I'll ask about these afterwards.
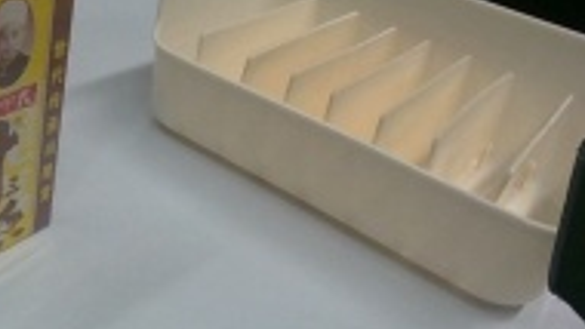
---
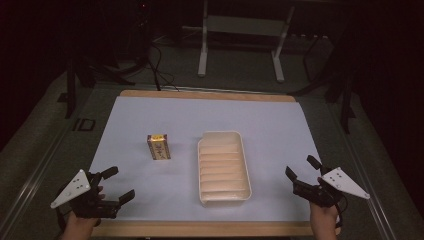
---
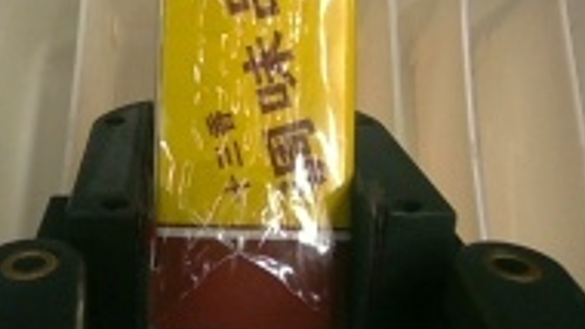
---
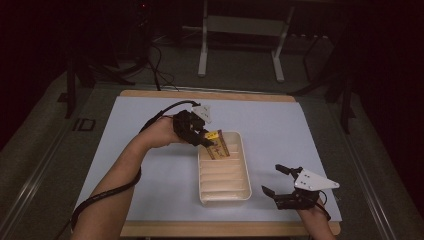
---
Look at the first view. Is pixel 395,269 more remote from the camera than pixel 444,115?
No

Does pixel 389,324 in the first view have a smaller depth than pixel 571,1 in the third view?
No

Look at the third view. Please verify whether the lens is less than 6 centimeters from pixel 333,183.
No

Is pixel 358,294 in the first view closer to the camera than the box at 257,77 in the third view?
No

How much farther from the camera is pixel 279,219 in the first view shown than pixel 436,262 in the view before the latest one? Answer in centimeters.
24.7

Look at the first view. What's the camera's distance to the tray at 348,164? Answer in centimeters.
30.6

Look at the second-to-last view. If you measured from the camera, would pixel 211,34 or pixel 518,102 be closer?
pixel 211,34

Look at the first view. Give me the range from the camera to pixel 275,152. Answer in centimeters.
32.5

